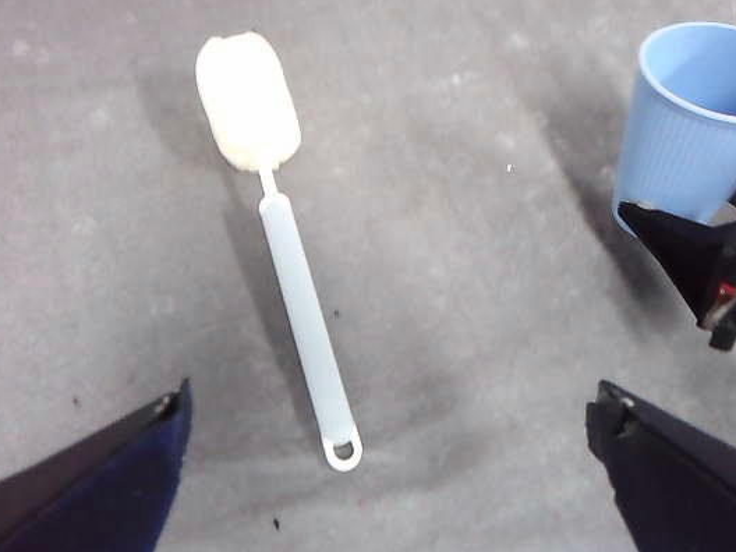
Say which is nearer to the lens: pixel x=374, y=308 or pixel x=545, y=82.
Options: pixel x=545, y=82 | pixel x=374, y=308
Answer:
pixel x=374, y=308
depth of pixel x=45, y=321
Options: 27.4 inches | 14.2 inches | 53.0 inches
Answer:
14.2 inches
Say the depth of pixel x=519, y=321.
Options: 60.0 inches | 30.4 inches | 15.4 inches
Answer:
15.4 inches
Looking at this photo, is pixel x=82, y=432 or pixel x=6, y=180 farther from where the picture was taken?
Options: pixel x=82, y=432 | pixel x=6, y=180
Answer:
pixel x=6, y=180
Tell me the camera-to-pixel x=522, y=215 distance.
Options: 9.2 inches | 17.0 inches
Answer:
17.0 inches
